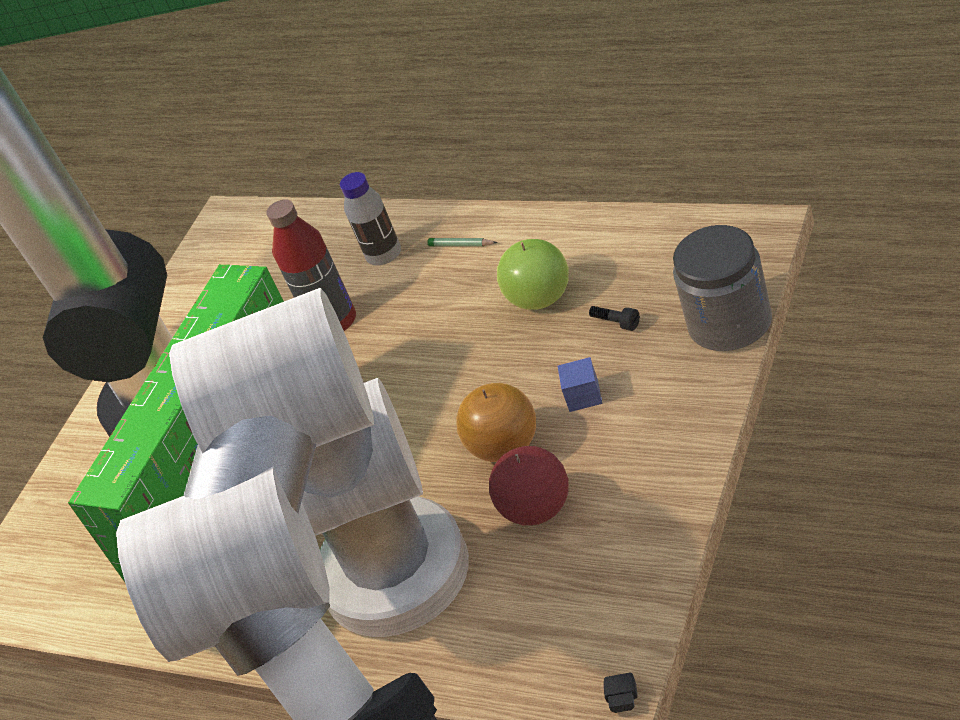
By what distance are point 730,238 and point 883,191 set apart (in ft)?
4.986

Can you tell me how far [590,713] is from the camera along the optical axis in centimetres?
135.1

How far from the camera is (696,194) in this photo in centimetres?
312.1

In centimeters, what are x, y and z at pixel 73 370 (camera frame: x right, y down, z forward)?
(-41.6, 1.1, 165.1)

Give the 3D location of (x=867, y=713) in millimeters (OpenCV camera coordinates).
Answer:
(541, 493, 2250)

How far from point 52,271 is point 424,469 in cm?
41.3

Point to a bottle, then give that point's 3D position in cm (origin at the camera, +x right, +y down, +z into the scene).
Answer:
[307, 260], at (-18.3, -10.5, 170.5)

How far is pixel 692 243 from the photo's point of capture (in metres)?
1.569

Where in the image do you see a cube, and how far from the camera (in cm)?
[579, 384], 157.5 cm

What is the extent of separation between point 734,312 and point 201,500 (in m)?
0.629

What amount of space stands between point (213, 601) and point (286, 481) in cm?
10.0

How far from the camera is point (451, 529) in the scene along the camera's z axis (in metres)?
1.489

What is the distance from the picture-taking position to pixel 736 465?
4.952ft

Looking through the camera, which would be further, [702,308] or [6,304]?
[6,304]

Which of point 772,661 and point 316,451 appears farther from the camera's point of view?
point 772,661

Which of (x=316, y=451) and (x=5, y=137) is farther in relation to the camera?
(x=5, y=137)

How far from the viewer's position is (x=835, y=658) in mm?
2325

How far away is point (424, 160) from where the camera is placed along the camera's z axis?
3444 mm

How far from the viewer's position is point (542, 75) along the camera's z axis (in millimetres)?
3542
